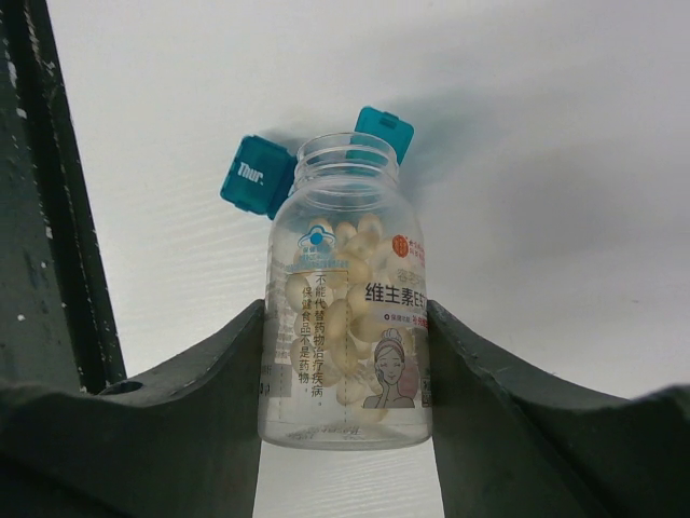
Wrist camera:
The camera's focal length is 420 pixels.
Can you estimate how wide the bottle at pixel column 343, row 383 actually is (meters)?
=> 0.047
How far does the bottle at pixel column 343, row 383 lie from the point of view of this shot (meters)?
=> 0.105
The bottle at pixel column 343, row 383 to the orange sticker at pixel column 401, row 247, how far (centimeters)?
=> 4.2
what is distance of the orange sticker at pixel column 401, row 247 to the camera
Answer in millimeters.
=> 122
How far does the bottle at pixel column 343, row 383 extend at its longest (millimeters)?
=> 93
